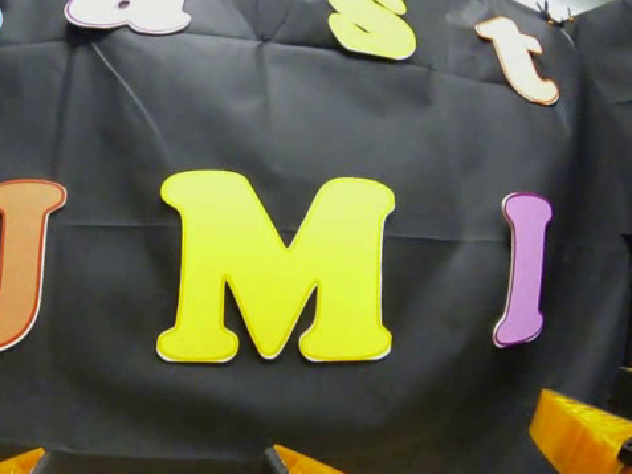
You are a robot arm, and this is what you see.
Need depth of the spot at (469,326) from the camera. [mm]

Close to 696 mm.

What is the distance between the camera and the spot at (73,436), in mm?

It's about 465 mm away.

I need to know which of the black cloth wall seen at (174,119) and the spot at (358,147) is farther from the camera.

That's the spot at (358,147).

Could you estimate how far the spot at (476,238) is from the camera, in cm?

That's 73.3 cm.

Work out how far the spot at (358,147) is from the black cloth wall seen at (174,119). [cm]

Roughly 29.9 cm in a straight line.

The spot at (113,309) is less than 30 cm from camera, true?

nope

